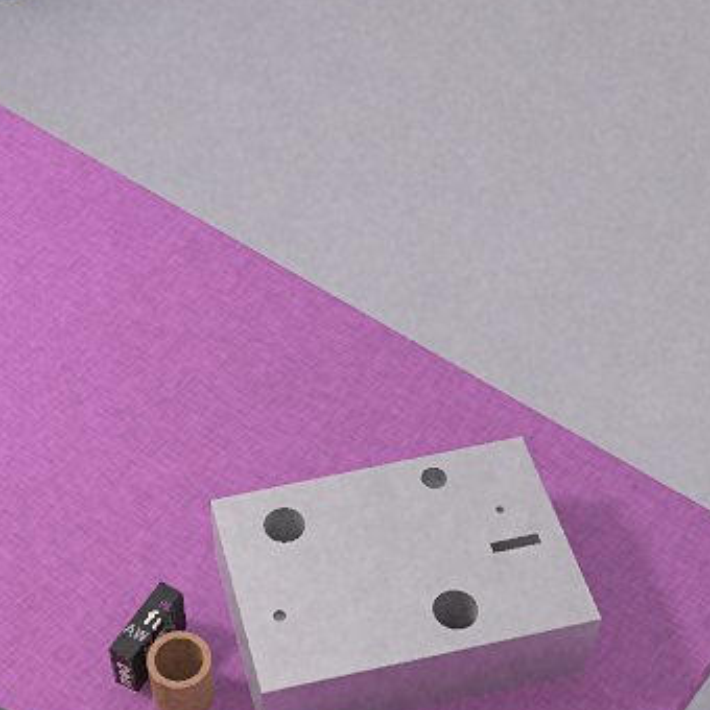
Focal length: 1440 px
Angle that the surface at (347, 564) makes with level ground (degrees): 0
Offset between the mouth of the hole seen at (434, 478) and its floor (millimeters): 13
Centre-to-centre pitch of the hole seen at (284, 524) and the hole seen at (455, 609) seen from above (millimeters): 113
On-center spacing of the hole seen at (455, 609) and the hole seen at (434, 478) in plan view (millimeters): 92
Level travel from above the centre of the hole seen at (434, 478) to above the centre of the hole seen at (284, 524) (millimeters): 97
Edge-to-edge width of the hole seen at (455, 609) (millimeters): 26
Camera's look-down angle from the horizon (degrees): 49
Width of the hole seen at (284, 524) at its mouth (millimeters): 25
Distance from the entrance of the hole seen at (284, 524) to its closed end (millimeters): 28
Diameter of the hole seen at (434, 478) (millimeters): 16
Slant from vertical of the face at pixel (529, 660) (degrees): 0
